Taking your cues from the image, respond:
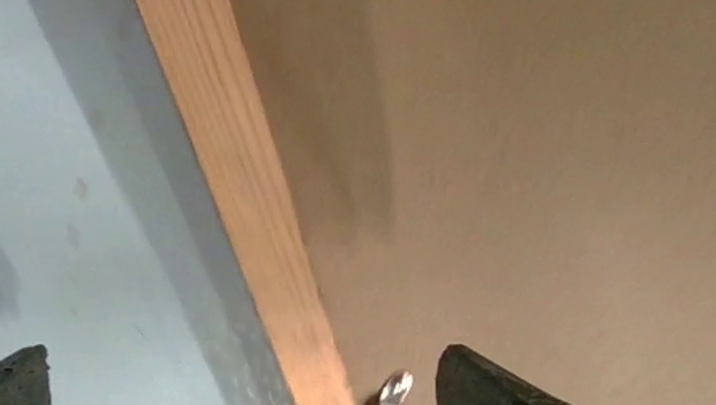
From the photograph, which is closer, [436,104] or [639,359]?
[436,104]

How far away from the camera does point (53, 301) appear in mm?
145

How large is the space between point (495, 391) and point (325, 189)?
0.060m

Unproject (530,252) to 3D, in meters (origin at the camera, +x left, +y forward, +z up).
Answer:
(-0.044, 0.188, -0.013)

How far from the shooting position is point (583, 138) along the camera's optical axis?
0.577 feet

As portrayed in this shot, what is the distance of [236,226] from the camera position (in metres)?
0.147

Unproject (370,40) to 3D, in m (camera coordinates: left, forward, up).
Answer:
(-0.002, 0.142, 0.032)

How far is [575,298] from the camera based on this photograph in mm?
204

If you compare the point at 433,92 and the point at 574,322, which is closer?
the point at 433,92

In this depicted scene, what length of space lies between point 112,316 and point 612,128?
127 mm

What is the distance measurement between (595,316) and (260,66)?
0.425 feet

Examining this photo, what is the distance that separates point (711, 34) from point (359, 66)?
86 mm

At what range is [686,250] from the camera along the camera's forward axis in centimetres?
21.1

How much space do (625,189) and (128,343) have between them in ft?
0.430

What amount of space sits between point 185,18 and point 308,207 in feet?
0.166

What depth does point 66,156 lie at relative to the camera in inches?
5.16

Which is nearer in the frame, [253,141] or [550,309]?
[253,141]

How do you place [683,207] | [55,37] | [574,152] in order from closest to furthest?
[55,37]
[574,152]
[683,207]

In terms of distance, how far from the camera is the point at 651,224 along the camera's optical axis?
7.86 inches

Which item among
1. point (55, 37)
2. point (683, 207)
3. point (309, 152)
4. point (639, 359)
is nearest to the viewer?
point (55, 37)

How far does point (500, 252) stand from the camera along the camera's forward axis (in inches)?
7.24

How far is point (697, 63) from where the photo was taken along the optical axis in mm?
177

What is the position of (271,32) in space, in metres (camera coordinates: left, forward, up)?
(0.017, 0.134, 0.032)
